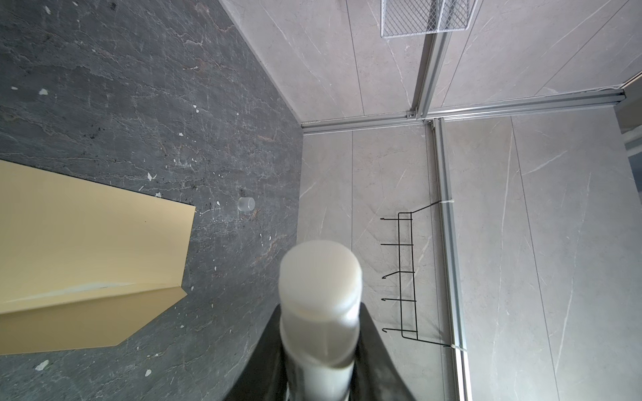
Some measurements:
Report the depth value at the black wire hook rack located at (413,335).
64.6 cm
